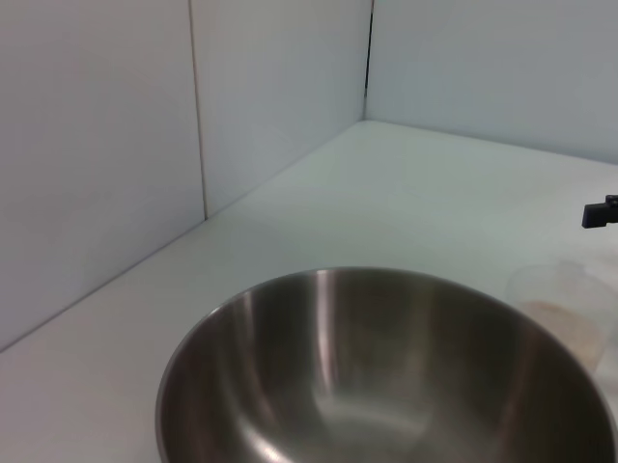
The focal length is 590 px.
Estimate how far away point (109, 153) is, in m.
0.477
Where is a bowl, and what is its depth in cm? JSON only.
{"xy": [386, 377], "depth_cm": 39.7}
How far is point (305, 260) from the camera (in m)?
0.560
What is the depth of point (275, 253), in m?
0.571
